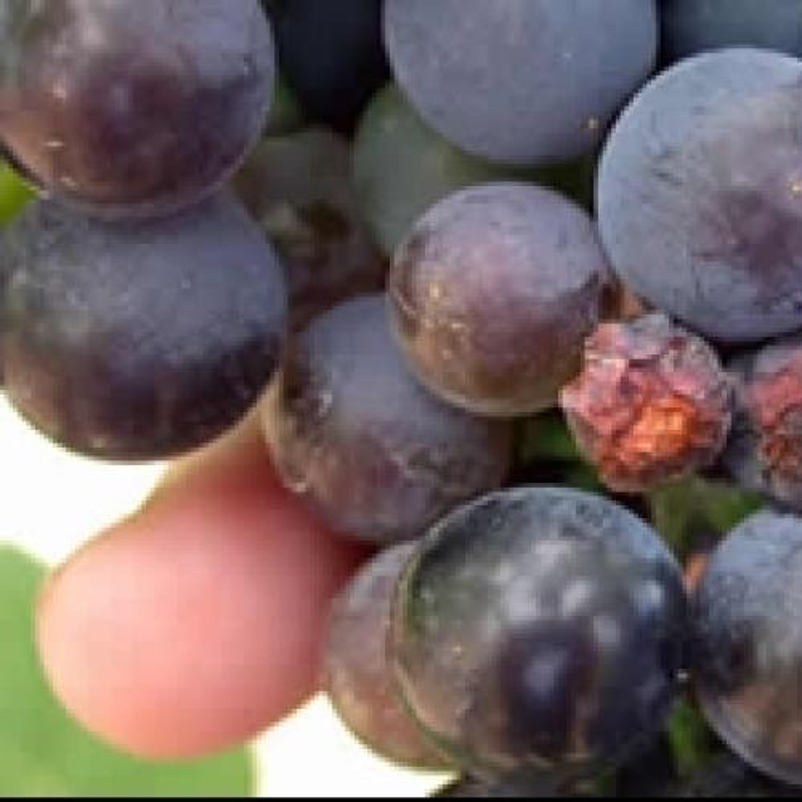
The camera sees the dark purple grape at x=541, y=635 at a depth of 6 in.
